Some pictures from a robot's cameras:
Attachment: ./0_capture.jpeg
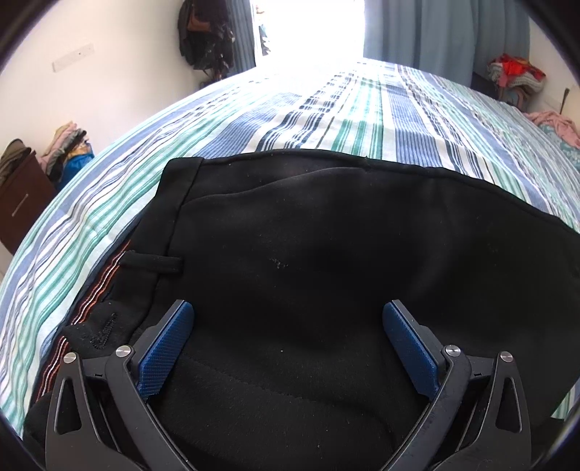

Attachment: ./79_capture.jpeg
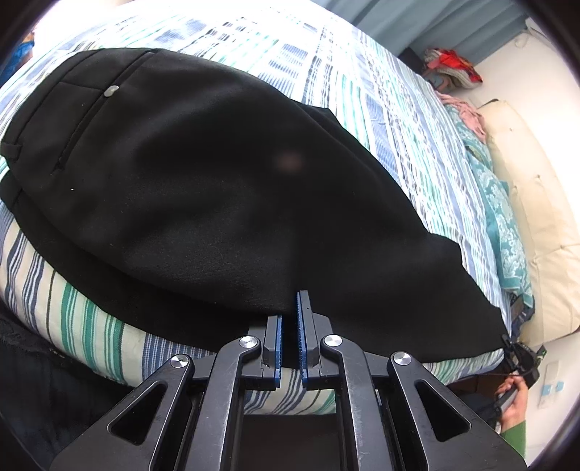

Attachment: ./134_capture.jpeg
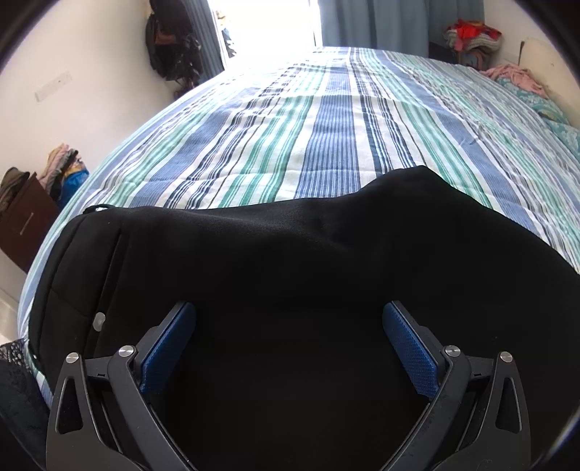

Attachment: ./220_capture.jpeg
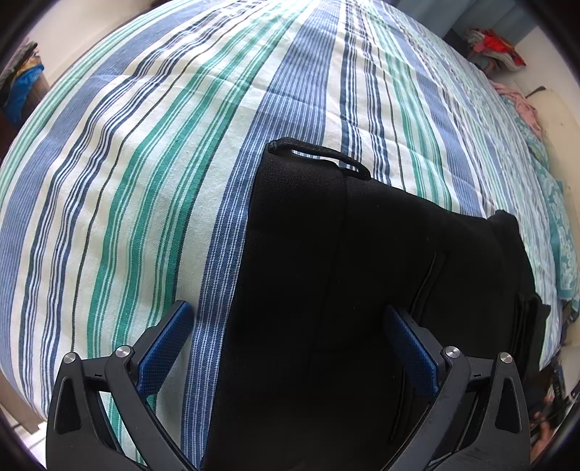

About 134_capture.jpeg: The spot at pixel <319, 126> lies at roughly 0.256 m from the camera.
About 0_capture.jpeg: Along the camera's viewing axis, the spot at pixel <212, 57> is 1.403 m out.
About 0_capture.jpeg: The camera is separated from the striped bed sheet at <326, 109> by 0.267 m.
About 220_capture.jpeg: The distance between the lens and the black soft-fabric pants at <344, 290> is 0.097 m.
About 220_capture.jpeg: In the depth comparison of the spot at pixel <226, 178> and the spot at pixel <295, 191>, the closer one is the spot at pixel <295, 191>.
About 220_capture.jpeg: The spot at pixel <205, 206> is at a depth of 0.121 m.
